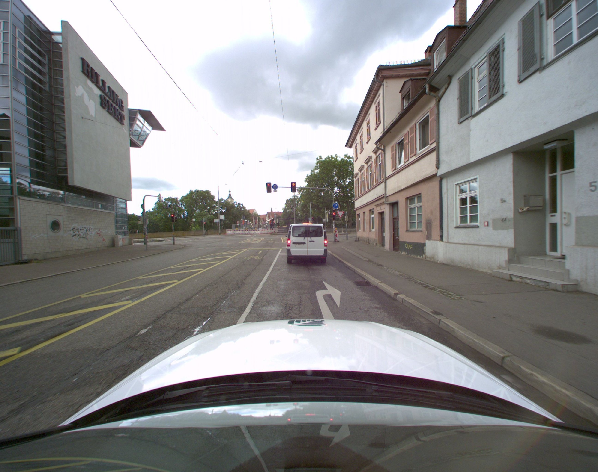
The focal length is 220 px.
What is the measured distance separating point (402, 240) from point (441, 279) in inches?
262

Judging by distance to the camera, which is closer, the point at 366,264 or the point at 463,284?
the point at 463,284

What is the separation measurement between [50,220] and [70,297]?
1424cm

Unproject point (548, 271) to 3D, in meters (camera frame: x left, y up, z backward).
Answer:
(-5.64, -0.83, -5.14)

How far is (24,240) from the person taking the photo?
12.8 meters

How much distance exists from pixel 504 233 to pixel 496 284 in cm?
193

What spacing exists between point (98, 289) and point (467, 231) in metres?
11.9

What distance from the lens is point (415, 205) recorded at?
11466 mm

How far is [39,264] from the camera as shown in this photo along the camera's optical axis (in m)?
12.7

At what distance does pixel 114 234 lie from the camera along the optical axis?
71.2 feet

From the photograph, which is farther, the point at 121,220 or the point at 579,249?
the point at 121,220

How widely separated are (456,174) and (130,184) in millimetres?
27735

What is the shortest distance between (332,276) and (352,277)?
2.27 ft

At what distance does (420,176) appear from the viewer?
10.4 metres

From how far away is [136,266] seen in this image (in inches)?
421

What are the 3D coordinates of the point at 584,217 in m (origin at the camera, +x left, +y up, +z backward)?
(-5.79, 0.35, -4.60)

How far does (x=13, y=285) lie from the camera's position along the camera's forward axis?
25.6 feet

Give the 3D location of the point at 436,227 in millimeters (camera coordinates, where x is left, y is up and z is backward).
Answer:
(-5685, 308, -9538)

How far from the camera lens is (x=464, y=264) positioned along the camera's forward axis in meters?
7.85

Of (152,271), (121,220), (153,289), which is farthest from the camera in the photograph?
(121,220)

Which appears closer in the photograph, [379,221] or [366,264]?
[366,264]

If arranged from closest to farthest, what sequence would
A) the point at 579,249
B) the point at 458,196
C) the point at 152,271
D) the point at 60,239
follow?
the point at 579,249
the point at 458,196
the point at 152,271
the point at 60,239

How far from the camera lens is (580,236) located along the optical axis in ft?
15.4
